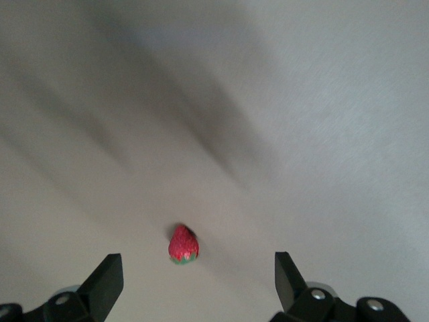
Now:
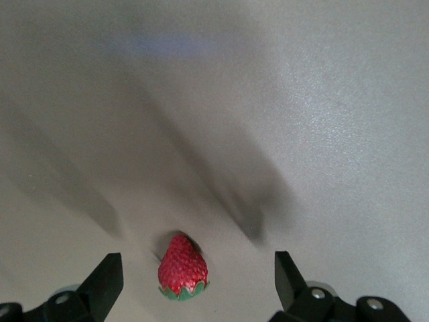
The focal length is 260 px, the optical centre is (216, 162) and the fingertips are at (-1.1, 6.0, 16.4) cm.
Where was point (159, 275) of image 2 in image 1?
[169, 250]
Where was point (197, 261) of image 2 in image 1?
[191, 240]
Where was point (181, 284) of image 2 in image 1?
[181, 254]
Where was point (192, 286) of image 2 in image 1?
[188, 255]
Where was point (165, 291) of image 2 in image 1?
[172, 259]
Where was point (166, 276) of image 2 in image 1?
[172, 250]
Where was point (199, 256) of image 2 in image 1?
[193, 237]
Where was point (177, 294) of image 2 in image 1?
[180, 260]
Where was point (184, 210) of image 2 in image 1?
[183, 210]
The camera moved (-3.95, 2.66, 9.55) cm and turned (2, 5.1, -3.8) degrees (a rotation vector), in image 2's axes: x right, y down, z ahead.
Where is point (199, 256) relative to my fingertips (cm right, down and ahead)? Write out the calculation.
Same point in image 1: (193, 237)
Lens distortion: small
Without the rotation = (193, 237) rotated by (-2, -5.1, 3.8) degrees = (164, 245)
Shift in x = 164 - 199 = -35 px
Pixels from centre = 164 - 216 = -52 px
Depth = (focal length · move right - pixels from centre · move ahead) / shift = (260 · (-3.95) - (-52) · 9.55) / (-35) = (-1027 - (-496.6)) / (-35) = -530.4 / (-35) = 15.2 cm
Right of the camera = (x - centre x) · depth / focal length = (199 - 216) · 15.2 / 260 = -1.0 cm
Down from the camera = (y - centre y) · depth / focal length = (256 - 162) · 15.2 / 260 = 5.5 cm
From the fingertips = (right, down, depth) - fingertips = (-1.0, 5.5, 15.2) - (-1.1, 6.0, 16.4) = (0.1, -0.5, -1.2) cm
Would the fingertips close on that exact spot? yes
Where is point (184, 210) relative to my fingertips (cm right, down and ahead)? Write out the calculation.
Same point in image 1: (183, 210)
Lens distortion: small
Without the rotation = (183, 210) rotated by (-2, -5.1, 3.8) degrees = (155, 217)
Shift in x = 155 - 184 = -29 px
Pixels from centre = 155 - 216 = -61 px
Depth = (focal length · move right - pixels from centre · move ahead) / shift = (260 · (-3.95) - (-61) · 9.55) / (-29) = (-1027 - (-582.55)) / (-29) = -444.45 / (-29) = 15.3 cm
Right of the camera = (x - centre x) · depth / focal length = (184 - 216) · 15.3 / 260 = -1.9 cm
Down from the camera = (y - centre y) · depth / focal length = (210 - 162) · 15.3 / 260 = 2.8 cm
From the fingertips = (right, down, depth) - fingertips = (-1.9, 2.8, 15.3) - (-1.1, 6.0, 16.4) = (-0.8, -3.2, -1.1) cm
Would the fingertips close on that exact spot? no
